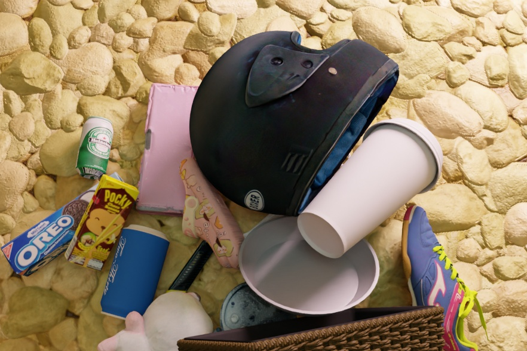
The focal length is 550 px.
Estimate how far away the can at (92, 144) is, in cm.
93.9
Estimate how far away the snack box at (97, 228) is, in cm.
86.9
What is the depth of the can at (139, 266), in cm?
87.2
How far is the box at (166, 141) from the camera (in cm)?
93.8
